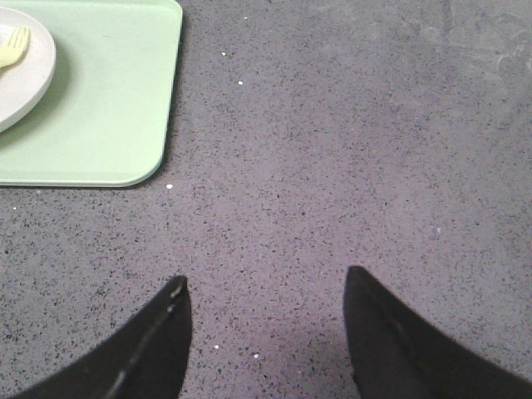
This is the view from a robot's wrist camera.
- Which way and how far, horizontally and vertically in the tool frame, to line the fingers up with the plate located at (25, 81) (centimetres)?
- left by 24.2 centimetres, up by 2.8 centimetres
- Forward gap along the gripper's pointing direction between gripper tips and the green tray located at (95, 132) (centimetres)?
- 27.4 centimetres
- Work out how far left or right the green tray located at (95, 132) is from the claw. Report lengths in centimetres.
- left by 16.0 centimetres
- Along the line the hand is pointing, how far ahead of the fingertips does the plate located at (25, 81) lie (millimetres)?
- 322 millimetres
